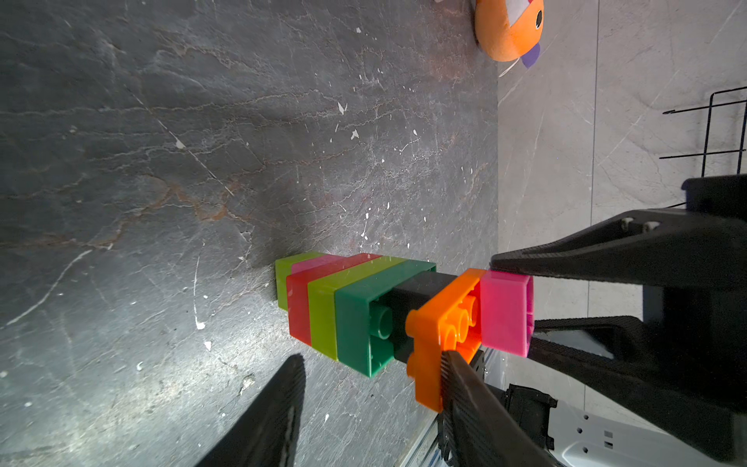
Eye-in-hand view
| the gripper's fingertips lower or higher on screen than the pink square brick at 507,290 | lower |
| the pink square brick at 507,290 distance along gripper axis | 2.7 cm |
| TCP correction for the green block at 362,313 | 0.4 cm to the left and 1.0 cm up |
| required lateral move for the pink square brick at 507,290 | right |
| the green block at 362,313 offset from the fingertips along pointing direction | 1.7 cm |
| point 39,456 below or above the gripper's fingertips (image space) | below |
